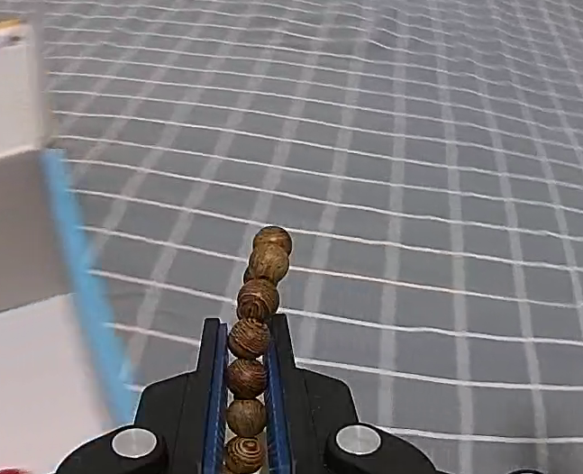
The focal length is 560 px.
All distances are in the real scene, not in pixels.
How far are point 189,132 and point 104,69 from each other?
157 mm

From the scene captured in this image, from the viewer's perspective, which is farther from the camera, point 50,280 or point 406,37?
point 406,37

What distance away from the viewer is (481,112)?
1.819 feet

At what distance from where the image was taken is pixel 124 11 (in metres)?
0.654

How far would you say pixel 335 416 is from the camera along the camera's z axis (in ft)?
0.282

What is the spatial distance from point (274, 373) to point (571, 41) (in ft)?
2.689

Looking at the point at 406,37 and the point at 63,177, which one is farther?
the point at 406,37

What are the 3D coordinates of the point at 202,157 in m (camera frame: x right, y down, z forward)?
(-0.073, -0.066, 0.449)

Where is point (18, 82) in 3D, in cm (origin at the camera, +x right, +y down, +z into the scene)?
(-23.9, -13.5, 43.2)

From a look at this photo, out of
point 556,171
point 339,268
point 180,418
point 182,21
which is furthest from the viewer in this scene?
point 182,21

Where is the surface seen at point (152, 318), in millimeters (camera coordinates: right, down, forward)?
(-85, 51, 332)

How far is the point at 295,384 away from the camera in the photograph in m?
0.092

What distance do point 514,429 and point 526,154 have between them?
299 mm

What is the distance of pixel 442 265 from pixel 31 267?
275 millimetres

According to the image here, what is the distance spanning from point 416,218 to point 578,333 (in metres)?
0.152

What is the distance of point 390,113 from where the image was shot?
0.529 meters

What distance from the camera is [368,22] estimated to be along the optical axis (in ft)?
2.222

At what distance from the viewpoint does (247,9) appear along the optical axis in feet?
2.213

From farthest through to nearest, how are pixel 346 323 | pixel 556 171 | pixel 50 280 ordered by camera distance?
1. pixel 556 171
2. pixel 346 323
3. pixel 50 280

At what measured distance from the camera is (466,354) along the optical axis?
0.334 meters

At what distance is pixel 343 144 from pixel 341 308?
0.602 ft

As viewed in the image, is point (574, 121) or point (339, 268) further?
point (574, 121)

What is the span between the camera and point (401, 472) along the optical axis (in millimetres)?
70
